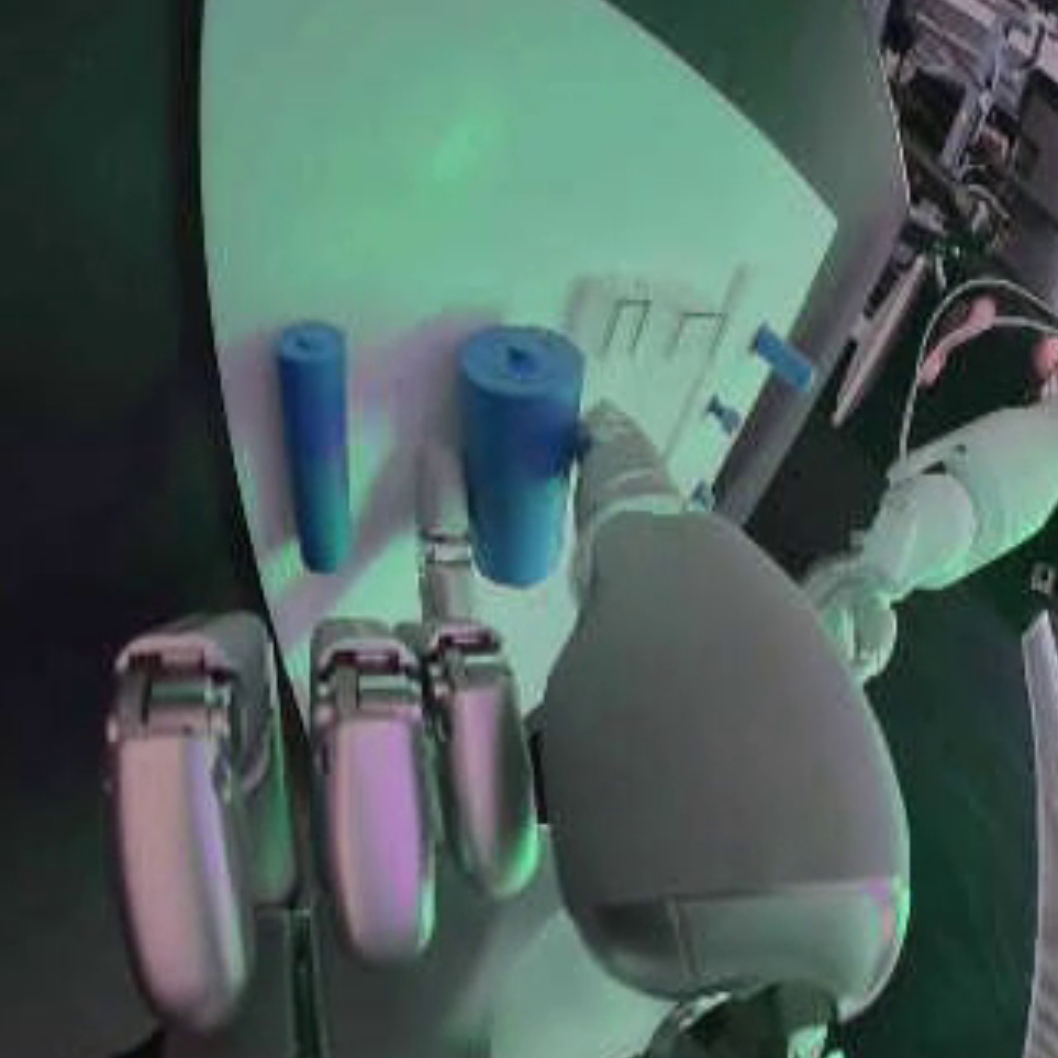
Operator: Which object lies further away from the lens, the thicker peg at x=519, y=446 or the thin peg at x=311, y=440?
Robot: thicker peg
